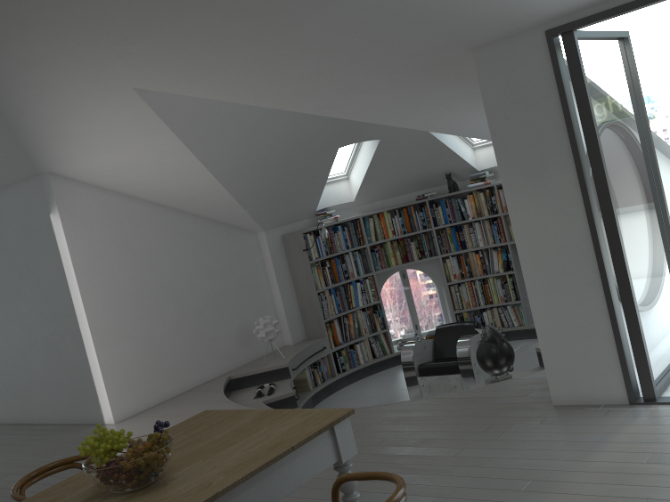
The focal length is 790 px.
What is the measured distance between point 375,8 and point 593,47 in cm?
1672

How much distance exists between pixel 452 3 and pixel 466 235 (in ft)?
19.6

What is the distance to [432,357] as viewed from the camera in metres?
8.74

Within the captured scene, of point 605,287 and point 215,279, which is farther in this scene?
point 215,279

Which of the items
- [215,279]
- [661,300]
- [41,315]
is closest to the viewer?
[41,315]

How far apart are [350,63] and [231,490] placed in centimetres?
331

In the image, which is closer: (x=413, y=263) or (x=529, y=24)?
(x=529, y=24)

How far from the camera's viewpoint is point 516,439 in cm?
490

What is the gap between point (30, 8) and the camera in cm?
482

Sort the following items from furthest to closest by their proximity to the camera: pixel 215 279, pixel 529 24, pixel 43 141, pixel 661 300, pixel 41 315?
pixel 661 300 → pixel 215 279 → pixel 41 315 → pixel 43 141 → pixel 529 24

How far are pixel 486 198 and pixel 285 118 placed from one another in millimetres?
3415

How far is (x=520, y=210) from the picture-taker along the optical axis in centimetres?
519

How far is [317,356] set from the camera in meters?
9.72

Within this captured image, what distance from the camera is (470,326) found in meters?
8.58

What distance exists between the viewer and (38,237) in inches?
321

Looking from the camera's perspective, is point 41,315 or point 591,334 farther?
point 41,315

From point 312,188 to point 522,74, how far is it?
4.96 metres

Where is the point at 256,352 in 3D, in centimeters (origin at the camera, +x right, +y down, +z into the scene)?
(-95, 124, 961)

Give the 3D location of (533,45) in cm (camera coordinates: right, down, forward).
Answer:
(124, -128, 490)

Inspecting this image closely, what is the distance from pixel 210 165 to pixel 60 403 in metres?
3.20

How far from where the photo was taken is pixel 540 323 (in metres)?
5.28

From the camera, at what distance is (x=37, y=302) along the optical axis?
8434mm

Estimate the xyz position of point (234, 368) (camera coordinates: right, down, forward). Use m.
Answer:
(-1.18, 1.38, 9.32)
